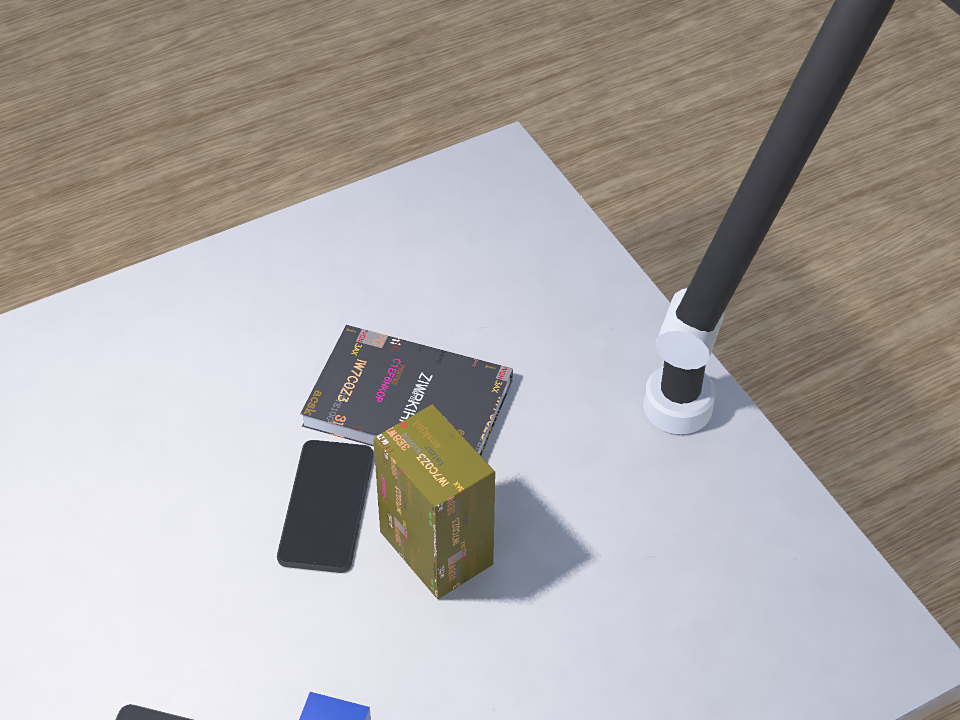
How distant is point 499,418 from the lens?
5.611 ft

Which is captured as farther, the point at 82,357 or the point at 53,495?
the point at 82,357

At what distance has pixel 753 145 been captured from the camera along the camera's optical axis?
2.968 meters

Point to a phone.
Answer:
[325, 506]

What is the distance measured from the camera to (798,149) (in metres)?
1.384

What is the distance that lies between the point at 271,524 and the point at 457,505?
23.8cm

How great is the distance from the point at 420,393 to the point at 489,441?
86mm

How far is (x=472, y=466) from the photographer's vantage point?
1.483 m

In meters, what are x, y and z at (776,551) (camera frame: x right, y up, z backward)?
(0.286, -0.184, -1.609)

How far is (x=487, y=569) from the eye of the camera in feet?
5.229

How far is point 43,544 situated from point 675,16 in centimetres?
196.3

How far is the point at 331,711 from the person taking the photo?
1436 millimetres

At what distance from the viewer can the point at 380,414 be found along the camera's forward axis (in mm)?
1686

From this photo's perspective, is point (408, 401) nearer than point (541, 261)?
Yes

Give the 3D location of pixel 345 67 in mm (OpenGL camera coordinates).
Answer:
(-249, 542, -3097)

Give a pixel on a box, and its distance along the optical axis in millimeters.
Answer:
(435, 500), 1459 millimeters

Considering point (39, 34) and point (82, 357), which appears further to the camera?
point (39, 34)

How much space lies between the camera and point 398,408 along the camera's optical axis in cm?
169.1

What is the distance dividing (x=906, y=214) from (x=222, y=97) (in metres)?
1.235
